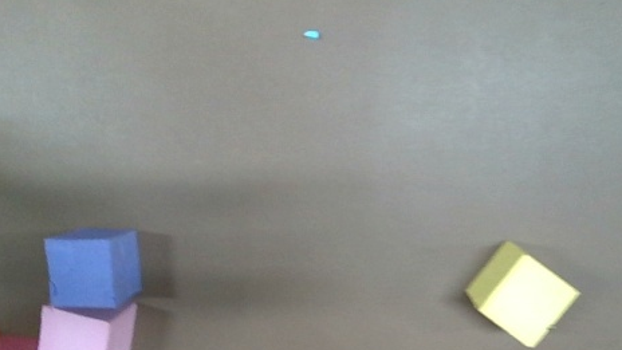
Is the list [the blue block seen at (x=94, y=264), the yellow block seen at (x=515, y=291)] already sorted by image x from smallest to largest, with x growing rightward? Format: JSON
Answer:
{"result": "yes"}
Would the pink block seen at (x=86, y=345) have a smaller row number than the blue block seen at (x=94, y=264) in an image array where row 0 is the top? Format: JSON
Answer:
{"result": "no"}
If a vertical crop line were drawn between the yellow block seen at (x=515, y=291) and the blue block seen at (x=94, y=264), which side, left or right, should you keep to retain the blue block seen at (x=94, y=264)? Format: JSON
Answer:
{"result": "left"}
